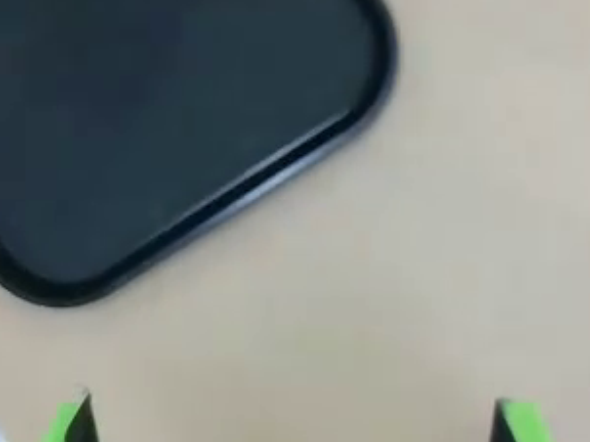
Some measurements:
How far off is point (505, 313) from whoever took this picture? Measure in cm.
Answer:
roughly 36.1 centimeters
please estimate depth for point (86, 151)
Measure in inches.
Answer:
roughly 15.0 inches
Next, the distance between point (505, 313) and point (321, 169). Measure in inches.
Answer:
roughly 4.9 inches
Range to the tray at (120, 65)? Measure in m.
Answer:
roughly 0.384 meters
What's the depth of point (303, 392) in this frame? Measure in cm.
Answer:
roughly 36.3 centimeters
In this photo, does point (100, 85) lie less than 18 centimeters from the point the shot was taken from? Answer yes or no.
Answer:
no
